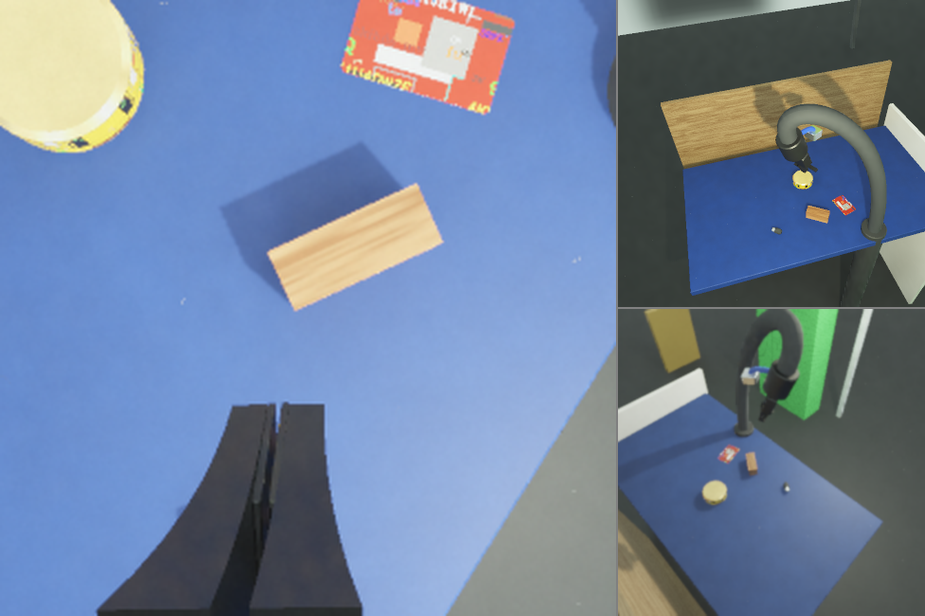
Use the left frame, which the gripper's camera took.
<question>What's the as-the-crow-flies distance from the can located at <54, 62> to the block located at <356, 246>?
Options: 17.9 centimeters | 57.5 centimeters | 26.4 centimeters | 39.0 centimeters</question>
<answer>17.9 centimeters</answer>
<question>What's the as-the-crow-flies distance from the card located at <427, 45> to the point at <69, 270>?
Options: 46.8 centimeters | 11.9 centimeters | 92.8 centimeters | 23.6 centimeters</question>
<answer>23.6 centimeters</answer>
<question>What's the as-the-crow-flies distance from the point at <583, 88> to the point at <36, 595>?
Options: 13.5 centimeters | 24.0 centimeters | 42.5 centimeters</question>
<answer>42.5 centimeters</answer>
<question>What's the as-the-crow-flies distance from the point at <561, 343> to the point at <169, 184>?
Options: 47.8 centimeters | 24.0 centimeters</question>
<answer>24.0 centimeters</answer>
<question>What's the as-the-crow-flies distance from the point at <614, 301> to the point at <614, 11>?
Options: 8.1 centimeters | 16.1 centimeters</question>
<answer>16.1 centimeters</answer>
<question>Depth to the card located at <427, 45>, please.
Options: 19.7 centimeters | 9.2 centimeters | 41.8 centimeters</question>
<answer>41.8 centimeters</answer>
